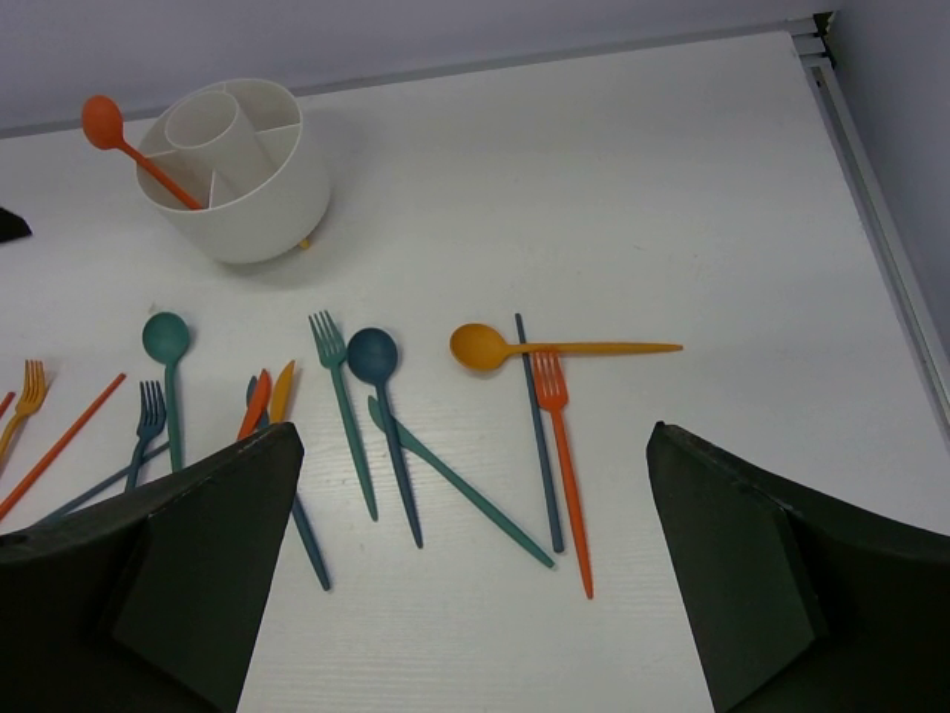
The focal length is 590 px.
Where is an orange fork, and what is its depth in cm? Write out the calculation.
Pixel: (545, 364)
Endpoints: (542, 352), (592, 574)
Span in pixels = √((592 - 542)² + (574 - 352)²) = 228 px
Physical span ≈ 16.3 cm
Depth = focal length · physical span / span in pixels = 590 · 16.3 / 228 = 42.2 cm
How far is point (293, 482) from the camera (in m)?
0.14
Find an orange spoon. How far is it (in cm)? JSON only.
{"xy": [100, 112], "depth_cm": 46.7}
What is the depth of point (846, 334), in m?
0.42
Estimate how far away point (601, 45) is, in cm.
61.2
